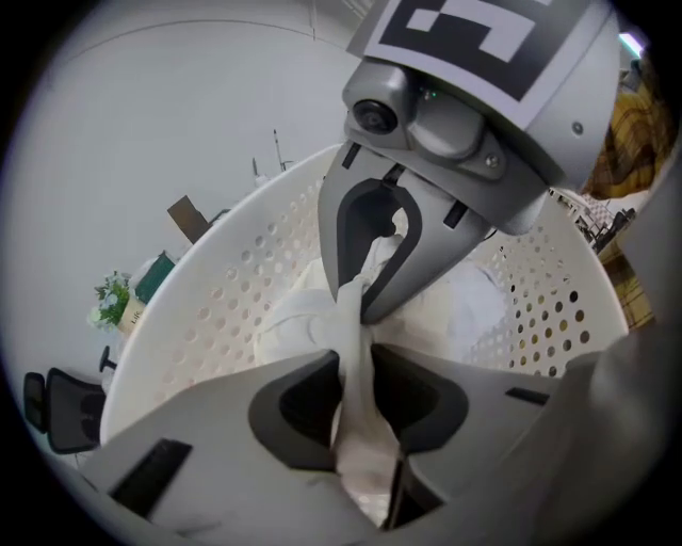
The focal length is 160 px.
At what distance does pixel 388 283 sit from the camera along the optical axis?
0.106 meters

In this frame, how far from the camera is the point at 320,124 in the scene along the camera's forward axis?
1530 millimetres

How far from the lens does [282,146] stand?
1331 mm

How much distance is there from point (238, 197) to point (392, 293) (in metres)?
1.633

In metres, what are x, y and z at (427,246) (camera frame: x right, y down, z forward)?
(0.047, -0.014, 0.093)

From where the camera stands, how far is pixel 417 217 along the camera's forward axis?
0.092 meters

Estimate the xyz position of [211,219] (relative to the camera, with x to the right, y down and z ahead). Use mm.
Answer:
(-1138, -410, 1033)

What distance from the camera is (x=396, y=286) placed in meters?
0.105

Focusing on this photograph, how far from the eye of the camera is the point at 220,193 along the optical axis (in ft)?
3.360

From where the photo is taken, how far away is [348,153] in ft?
0.328

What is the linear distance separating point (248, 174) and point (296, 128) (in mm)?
752

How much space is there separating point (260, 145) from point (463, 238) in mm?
1817

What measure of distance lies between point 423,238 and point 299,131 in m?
2.069

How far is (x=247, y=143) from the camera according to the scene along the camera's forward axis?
1.047 m

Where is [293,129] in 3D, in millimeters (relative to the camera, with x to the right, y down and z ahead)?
(-614, -1479, 1326)

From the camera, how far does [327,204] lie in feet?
0.386
